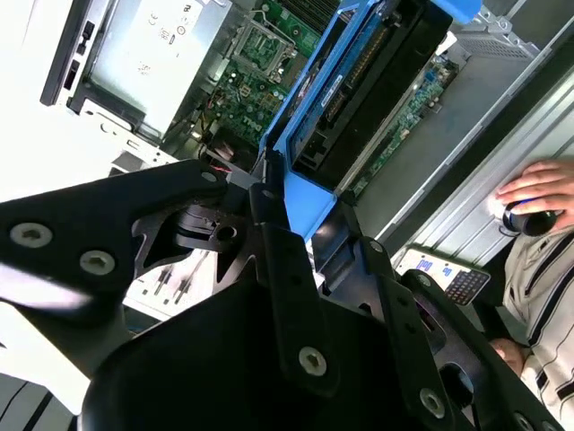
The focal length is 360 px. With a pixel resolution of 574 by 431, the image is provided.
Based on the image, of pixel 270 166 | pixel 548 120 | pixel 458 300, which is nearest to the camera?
pixel 270 166

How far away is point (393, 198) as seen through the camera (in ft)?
1.304

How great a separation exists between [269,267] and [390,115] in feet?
0.293

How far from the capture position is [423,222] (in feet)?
1.157

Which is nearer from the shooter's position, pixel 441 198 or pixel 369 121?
pixel 369 121

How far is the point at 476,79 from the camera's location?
38.6 cm

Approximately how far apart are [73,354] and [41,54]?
31.5 cm

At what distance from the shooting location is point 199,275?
0.584m

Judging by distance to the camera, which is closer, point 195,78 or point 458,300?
point 195,78

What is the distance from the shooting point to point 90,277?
0.063 meters

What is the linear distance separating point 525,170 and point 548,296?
366 millimetres

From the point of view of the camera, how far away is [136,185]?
0.293ft

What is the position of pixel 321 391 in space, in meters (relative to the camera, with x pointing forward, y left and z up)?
(0.061, -0.006, -0.031)

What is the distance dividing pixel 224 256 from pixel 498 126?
30.2 cm

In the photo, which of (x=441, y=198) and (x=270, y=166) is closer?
(x=270, y=166)

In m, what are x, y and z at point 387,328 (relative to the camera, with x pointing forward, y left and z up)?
(0.085, -0.024, -0.027)

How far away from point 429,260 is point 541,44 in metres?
0.350

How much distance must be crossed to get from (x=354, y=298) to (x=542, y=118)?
520 millimetres

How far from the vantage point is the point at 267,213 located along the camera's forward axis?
0.104m

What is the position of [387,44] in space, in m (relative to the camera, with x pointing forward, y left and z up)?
(0.128, -0.037, 0.061)

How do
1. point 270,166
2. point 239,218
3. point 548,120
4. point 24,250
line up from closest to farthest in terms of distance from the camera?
point 24,250 → point 239,218 → point 270,166 → point 548,120

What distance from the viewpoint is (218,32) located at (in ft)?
0.966

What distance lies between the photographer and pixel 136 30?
288 mm
